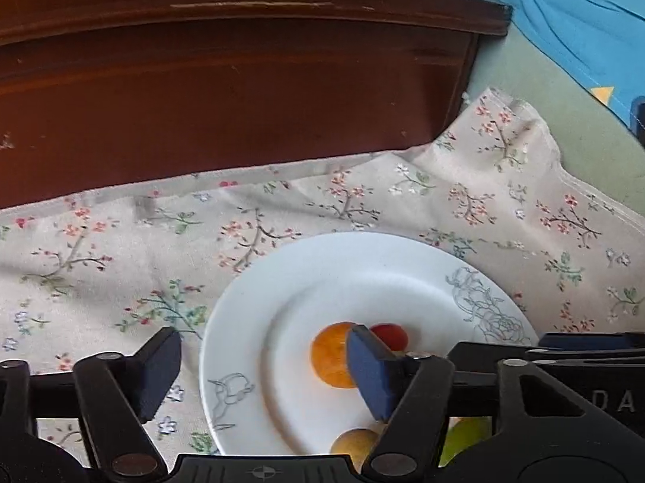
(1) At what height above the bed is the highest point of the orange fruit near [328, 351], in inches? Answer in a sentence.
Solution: Its top is 1.2 inches up.
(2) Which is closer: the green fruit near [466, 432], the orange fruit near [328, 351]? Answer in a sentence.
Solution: The green fruit sits closer.
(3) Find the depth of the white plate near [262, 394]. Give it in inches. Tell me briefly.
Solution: 8.1 inches or so.
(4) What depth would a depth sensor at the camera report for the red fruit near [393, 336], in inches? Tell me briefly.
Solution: Roughly 8.9 inches from the viewpoint.
